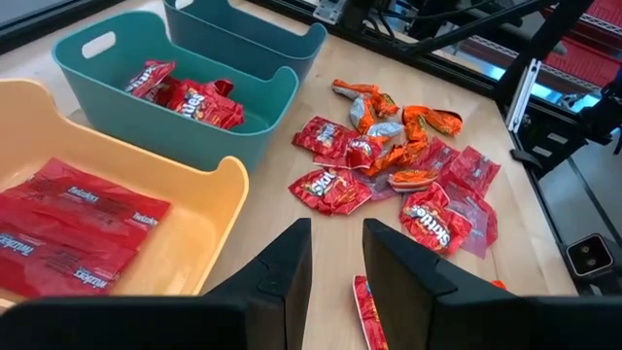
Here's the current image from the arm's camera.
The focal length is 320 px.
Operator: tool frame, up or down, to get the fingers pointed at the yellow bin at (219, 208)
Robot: down
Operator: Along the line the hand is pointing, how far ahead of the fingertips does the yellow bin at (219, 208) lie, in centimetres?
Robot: 14.5 cm
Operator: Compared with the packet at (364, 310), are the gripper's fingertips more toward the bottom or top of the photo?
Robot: top
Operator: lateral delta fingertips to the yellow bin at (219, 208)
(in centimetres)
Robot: left by 9.1 cm
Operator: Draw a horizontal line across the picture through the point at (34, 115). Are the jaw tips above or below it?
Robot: below
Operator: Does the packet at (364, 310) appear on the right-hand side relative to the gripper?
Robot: yes
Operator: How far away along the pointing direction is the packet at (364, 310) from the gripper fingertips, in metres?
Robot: 0.115 m
